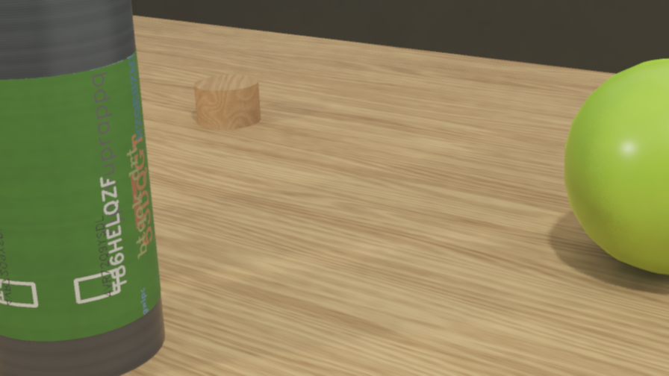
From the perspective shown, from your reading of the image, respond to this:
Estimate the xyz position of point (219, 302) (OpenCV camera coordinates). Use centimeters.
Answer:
(-3.8, 3.8, 36.9)

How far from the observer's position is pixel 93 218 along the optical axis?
12.09 inches

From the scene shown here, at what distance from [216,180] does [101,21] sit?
196 mm

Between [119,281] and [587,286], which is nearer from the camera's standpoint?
[119,281]

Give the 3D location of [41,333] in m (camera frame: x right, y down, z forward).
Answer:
(-0.082, 0.041, 0.314)

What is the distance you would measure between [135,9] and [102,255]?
3.181ft

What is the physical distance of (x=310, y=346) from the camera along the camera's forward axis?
0.337 meters

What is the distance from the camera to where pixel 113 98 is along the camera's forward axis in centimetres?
30.4

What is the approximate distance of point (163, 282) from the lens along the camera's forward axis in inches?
15.21

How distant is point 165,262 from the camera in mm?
402

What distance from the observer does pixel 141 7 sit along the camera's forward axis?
4.056ft

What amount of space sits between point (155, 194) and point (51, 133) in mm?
178

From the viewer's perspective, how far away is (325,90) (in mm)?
624

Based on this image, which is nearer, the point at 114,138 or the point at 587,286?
the point at 114,138

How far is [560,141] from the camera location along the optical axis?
1.701 ft

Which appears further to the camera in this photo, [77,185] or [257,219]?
[257,219]

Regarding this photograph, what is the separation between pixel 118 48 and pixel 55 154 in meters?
0.033
